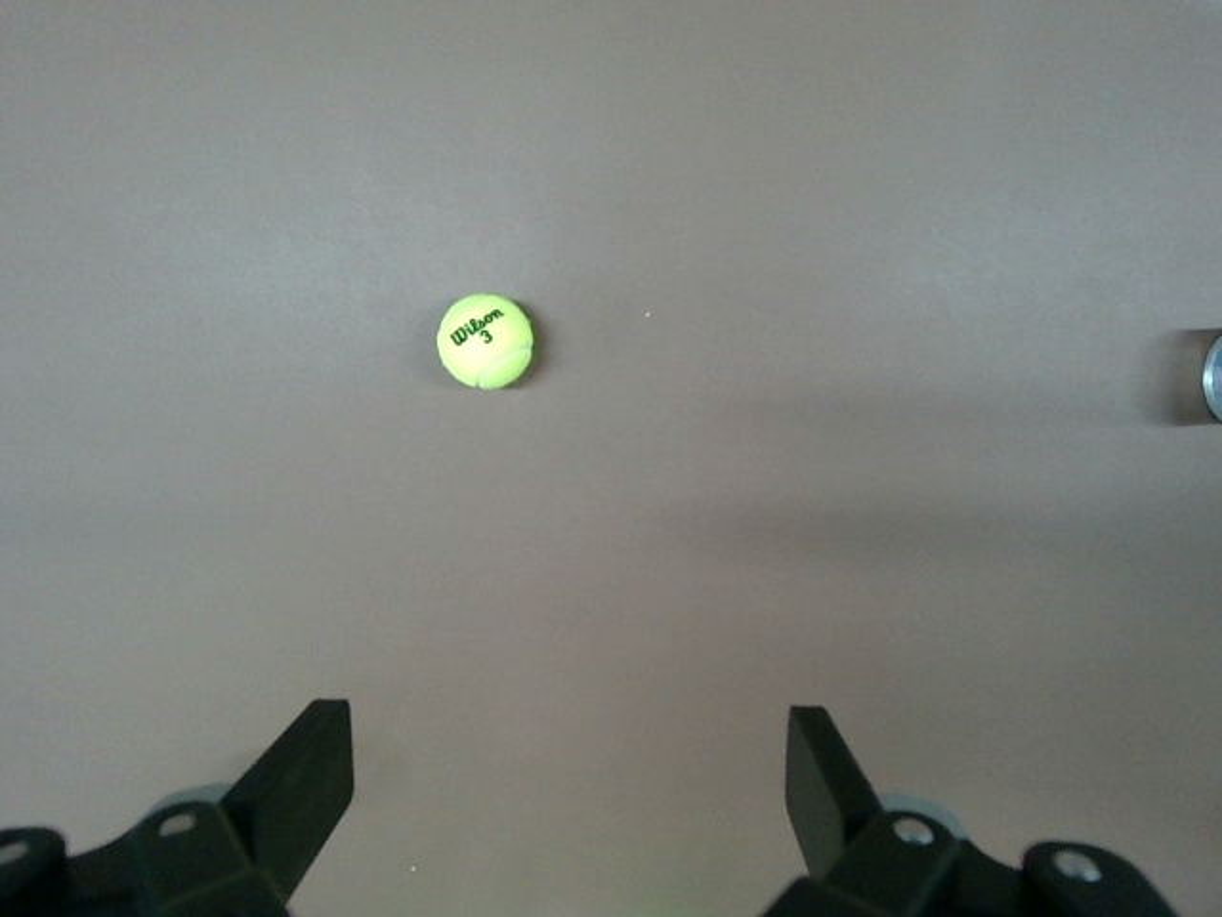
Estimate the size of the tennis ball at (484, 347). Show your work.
True size ≈ 6.6 cm
Opposite edges: (484, 295), (484, 388)
Size in the image = 388 − 295 = 93 px
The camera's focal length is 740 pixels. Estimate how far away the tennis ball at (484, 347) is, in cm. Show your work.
Distance from the camera = focal length × true size / size in the image = 740 × 6.6 / 93 = 52.5 cm
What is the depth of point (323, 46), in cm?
53.6
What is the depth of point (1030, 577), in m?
0.608
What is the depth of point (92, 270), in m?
0.565
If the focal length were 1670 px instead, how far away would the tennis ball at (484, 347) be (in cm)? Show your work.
Distance from the camera = focal length × true size / size in the image = 1670 × 6.6 / 93 = 118.5 cm
